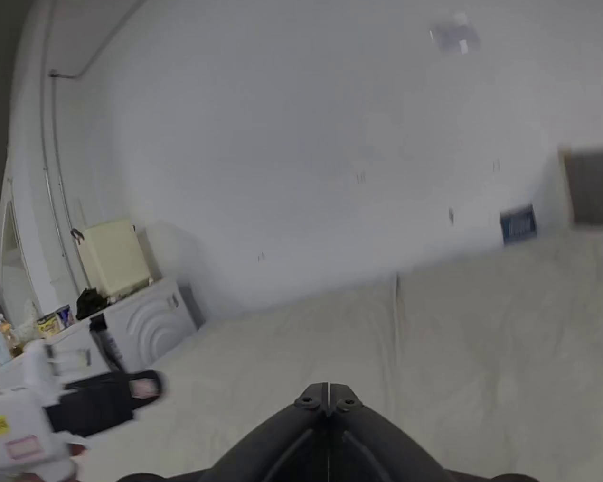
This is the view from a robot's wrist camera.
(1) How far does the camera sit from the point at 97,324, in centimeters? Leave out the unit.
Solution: 109.5
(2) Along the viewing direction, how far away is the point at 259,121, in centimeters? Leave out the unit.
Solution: 131.9
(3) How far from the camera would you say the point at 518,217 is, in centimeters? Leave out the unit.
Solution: 94.4
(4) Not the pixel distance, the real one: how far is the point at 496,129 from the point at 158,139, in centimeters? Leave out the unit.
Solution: 193.5
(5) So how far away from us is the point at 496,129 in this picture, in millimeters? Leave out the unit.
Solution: 911
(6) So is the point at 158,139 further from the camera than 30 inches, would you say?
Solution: Yes
